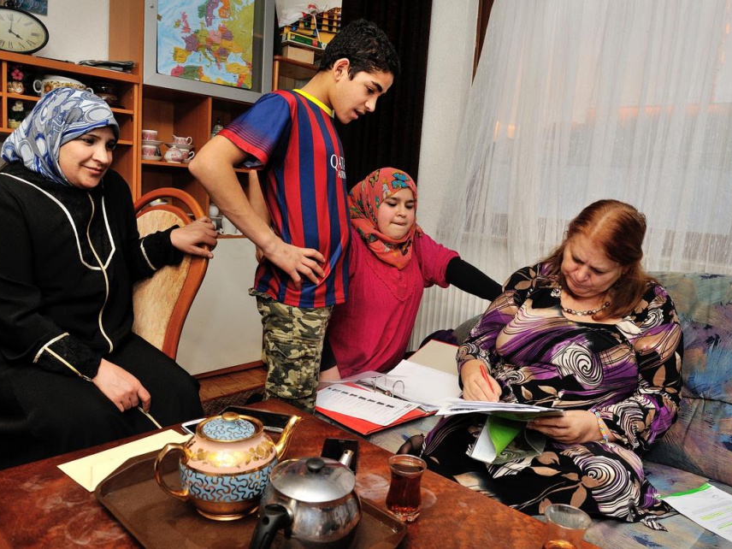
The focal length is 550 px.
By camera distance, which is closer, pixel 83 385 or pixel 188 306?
pixel 83 385

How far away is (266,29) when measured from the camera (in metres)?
3.01

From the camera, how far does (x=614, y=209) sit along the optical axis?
4.42 feet

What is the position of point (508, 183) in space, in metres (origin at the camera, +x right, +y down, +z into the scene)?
(0.61, -0.39, 2.33)

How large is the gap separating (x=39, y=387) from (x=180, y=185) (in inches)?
80.6

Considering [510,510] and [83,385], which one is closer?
[510,510]

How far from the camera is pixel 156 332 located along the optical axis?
5.43ft

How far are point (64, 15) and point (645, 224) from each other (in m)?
2.73

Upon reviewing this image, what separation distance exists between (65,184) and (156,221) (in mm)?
365

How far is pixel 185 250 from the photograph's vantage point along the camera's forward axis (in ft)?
5.22

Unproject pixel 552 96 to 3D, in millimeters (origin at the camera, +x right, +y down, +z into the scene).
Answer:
(746, -711, 2188)

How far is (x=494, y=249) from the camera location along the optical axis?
7.95 ft

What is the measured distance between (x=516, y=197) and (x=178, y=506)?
1.84 meters

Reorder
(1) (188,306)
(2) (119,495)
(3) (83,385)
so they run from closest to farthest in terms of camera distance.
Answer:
1. (2) (119,495)
2. (3) (83,385)
3. (1) (188,306)

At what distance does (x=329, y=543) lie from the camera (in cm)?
70

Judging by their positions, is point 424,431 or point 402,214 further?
point 402,214

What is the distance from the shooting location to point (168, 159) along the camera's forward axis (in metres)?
2.82

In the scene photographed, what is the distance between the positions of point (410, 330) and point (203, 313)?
1231mm

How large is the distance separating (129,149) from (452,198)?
157 centimetres

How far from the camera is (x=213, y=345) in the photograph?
115 inches

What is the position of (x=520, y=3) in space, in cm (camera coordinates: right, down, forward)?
(64, -112, 226)

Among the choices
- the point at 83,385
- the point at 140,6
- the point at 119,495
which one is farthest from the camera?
the point at 140,6

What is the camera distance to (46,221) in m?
1.40
